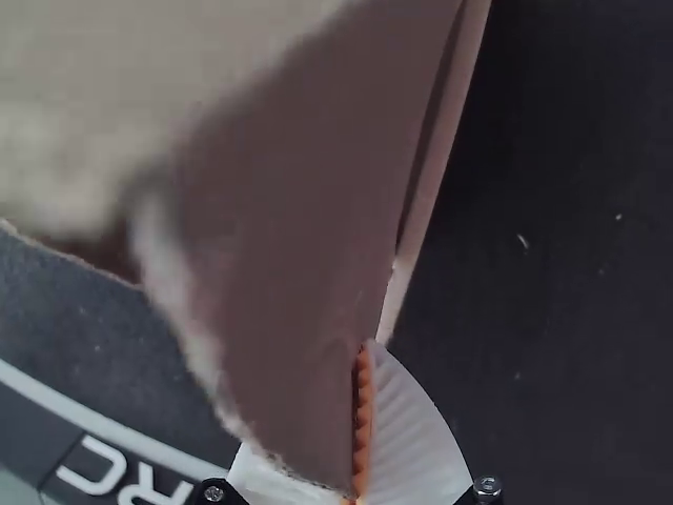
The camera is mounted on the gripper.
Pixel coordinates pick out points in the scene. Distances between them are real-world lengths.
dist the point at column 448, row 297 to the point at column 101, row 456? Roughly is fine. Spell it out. Twenty-nine centimetres.
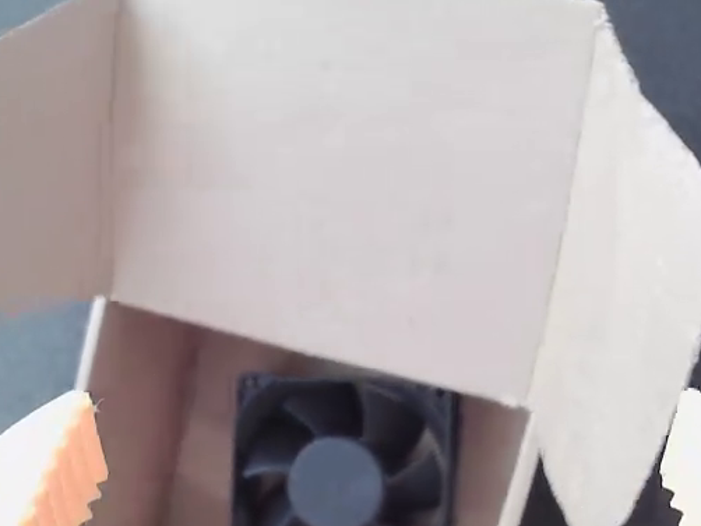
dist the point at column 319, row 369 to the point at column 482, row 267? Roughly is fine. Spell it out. Fourteen centimetres.
